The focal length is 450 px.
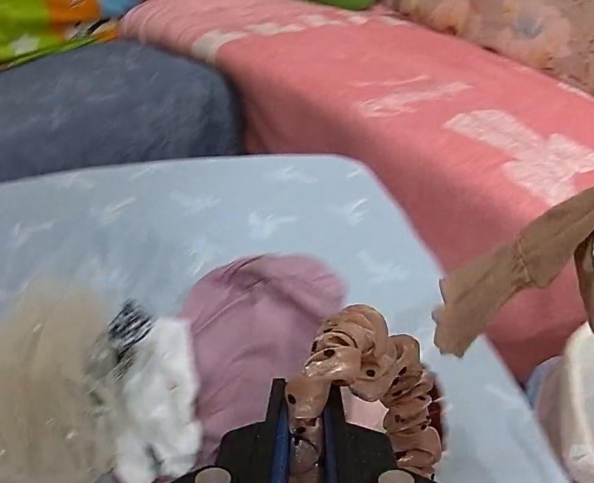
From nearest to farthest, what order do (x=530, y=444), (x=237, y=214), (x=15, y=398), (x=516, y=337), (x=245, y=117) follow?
(x=15, y=398) → (x=530, y=444) → (x=237, y=214) → (x=516, y=337) → (x=245, y=117)

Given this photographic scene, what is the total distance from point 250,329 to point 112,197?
275 mm

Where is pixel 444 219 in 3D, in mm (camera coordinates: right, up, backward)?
(184, 29, -546)

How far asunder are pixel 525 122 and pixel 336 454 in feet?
2.376

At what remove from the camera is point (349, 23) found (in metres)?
0.978

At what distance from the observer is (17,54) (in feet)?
2.556

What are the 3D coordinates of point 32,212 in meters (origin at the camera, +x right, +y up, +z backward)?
(-0.285, 0.037, -0.431)

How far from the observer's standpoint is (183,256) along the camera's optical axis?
1.321 feet

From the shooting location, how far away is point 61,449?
21.1 cm

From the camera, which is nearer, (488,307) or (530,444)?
(488,307)

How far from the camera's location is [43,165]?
0.581 m

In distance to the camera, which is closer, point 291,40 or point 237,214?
point 237,214

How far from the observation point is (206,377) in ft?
0.852

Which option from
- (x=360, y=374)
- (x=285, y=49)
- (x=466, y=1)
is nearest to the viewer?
(x=360, y=374)

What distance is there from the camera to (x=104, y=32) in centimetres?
93.0

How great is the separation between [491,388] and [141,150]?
625 mm

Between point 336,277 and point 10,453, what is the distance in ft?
0.770

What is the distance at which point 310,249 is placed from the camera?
430 millimetres

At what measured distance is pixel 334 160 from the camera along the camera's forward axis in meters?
0.569

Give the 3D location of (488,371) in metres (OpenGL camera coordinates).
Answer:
(0.158, -0.105, -0.340)

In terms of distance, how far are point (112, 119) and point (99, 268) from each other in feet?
1.258

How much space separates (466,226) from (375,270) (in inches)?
7.04
